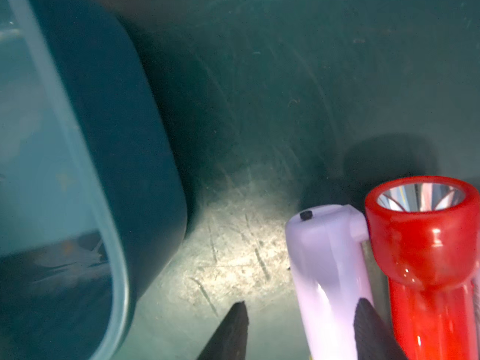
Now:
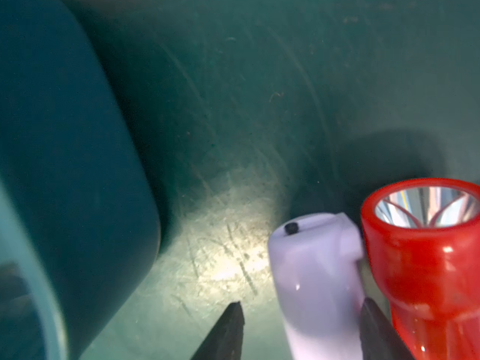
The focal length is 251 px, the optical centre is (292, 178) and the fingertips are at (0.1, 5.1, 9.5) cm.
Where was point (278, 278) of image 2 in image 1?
[294, 257]
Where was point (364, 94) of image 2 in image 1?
[369, 103]
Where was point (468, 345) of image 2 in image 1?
[454, 312]
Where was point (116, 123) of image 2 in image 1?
[156, 122]
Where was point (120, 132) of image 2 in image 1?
[158, 130]
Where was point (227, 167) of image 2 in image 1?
[248, 162]
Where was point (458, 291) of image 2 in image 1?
[445, 265]
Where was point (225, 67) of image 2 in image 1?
[250, 76]
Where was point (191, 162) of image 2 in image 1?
[216, 157]
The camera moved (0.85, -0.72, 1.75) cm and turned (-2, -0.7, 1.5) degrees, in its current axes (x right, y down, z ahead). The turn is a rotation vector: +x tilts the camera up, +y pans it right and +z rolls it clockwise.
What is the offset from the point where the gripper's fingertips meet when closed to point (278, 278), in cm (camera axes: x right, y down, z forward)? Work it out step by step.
Match in image 1: (294, 257)
Lens distortion: small
With the camera's turn undone = (294, 257) rotated by (2, 0.7, -1.5) degrees = (299, 247)
Parallax in y = 247 − 278 = -31 px
Pixels from centre = 247 − 178 = 69 px
Depth = (focal length × move down − pixels from centre × move ahead) / parallax = (251 × (-0.72) − 69 × 1.75) / (-31) = (-180.72 − 120.75) / (-31) = -301.47 / (-31) = 9.7 cm
Right of the camera ≈ -0.6 cm
Down from the camera ≈ 3.6 cm
From the fingertips = (right, down, depth) − fingertips = (-0.6, 3.6, 9.7) − (0.1, 5.1, 9.5) = (-0.7, -1.5, 0.2) cm
Is that point where the fingertips would close? maybe
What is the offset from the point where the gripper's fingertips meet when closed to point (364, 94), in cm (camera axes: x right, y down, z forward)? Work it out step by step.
Match in image 1: (369, 103)
Lens distortion: small
With the camera's turn undone = (369, 103) rotated by (2, 0.7, -1.5) degrees = (371, 91)
Parallax in x = 371 − 364 = 7 px, too small to triangulate
Estimated depth ≈ 11.1 cm
Right of the camera ≈ 3.2 cm
Down from the camera ≈ -3.5 cm
From the fingertips = (right, down, depth) − fingertips = (3.2, -3.5, 11.1) − (0.1, 5.1, 9.5) = (3.1, -8.6, 1.6) cm
Is that point where the fingertips would close? no
